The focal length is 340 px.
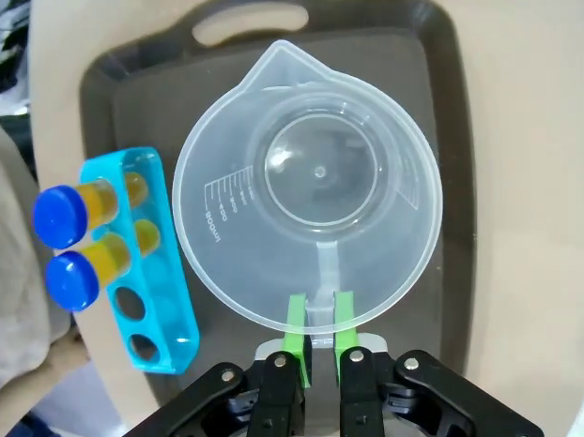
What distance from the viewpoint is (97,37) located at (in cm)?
24.0

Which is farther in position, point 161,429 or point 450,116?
point 450,116

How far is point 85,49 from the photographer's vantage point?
0.243m

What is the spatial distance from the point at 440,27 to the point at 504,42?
0.072 metres

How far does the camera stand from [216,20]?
0.223m

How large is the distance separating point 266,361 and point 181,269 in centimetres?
18.4

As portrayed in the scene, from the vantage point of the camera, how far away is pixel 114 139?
0.828ft

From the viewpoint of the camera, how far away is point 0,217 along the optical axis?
273mm

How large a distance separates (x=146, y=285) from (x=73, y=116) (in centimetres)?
17.5

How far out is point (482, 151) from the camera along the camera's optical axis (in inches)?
9.26

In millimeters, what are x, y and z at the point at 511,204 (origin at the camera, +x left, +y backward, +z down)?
(-181, -241, -12)

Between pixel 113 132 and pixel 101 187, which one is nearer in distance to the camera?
pixel 101 187

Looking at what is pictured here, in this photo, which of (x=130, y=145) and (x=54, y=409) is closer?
(x=130, y=145)

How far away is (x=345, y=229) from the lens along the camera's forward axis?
228mm

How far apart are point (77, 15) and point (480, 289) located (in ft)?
1.462

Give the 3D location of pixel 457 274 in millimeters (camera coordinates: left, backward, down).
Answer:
(-127, -239, 43)

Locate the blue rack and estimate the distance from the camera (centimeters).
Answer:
(168, 304), 24.2 centimeters

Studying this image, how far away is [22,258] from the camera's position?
300 millimetres
